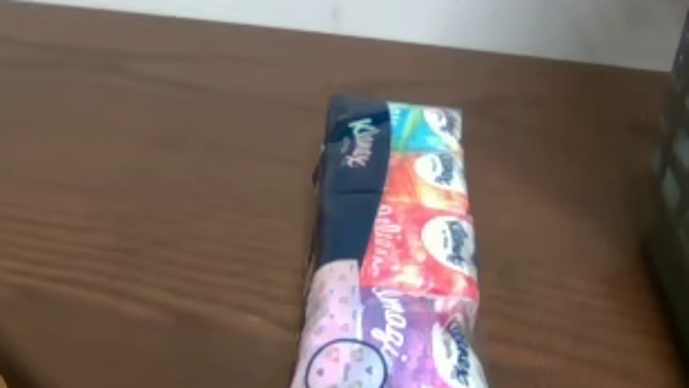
I want to know how far the spot at pixel (525, 324) is from the camera.
(a) 91.0 cm (b) 145.3 cm (c) 35.7 cm (d) 57.0 cm
Answer:
c
i need the depth for the spot at pixel (5, 183)
(a) 66.2 cm (b) 40.1 cm
Answer:
b
how far away is the spot at pixel (400, 195) from the spot at pixel (255, 47)
(a) 30.9 cm (b) 7.8 cm (c) 15.5 cm (d) 61.5 cm
Answer:
a
